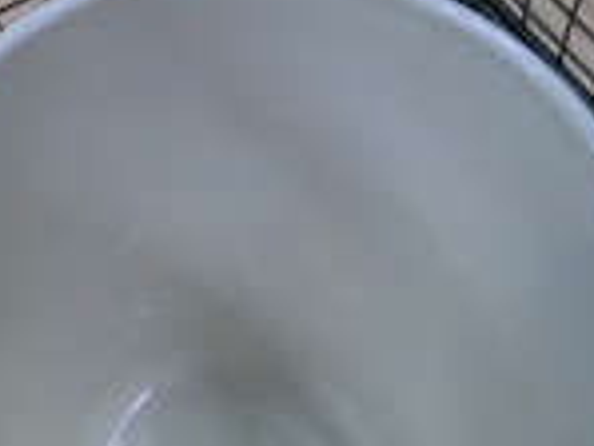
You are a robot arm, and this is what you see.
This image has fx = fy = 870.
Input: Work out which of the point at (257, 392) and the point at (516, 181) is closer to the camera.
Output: The point at (516, 181) is nearer.
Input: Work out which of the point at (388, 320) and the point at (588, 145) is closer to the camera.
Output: The point at (588, 145) is nearer.
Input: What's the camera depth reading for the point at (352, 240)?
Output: The point at (352, 240) sits about 10.7 centimetres away.
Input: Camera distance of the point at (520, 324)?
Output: 9.2 centimetres, roughly.
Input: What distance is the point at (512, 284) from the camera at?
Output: 9.2 centimetres or so.
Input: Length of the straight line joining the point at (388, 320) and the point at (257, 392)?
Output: I get 3.4 centimetres.
